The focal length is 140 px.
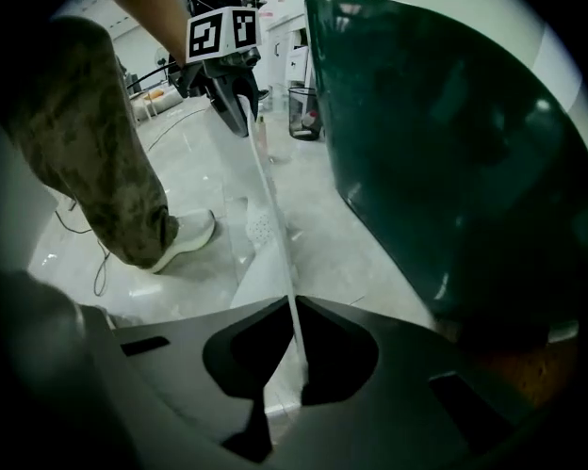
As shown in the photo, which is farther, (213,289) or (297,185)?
(297,185)

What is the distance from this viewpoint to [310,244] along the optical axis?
44.8cm

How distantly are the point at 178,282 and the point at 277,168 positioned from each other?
58.7 cm

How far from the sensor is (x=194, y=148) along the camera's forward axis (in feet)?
2.175

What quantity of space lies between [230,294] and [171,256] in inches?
9.20

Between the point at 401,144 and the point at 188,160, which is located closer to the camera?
the point at 401,144

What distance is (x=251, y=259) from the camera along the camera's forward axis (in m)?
0.408

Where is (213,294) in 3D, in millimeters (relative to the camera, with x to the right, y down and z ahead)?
(-224, 168, 353)

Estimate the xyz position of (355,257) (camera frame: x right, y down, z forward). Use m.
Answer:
(0.201, 0.075, 0.441)

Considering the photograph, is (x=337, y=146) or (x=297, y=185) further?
(x=297, y=185)

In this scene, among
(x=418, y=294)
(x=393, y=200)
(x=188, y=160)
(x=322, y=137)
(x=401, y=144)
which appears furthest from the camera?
(x=322, y=137)

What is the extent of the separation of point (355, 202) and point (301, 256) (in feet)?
0.908

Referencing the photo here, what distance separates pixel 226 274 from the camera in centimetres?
38.2

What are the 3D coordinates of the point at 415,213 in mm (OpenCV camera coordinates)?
(292, -50, 280)

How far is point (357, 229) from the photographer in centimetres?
49.8

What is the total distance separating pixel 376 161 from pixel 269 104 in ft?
4.635

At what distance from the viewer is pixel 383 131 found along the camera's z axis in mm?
247

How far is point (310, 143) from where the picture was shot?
0.745 m

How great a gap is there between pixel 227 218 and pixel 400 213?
0.533m

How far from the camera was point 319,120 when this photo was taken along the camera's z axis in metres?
0.676

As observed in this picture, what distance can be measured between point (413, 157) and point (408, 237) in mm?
211

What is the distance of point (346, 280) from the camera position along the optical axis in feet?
1.319

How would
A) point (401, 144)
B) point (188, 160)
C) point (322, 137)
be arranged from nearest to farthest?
point (401, 144) < point (188, 160) < point (322, 137)
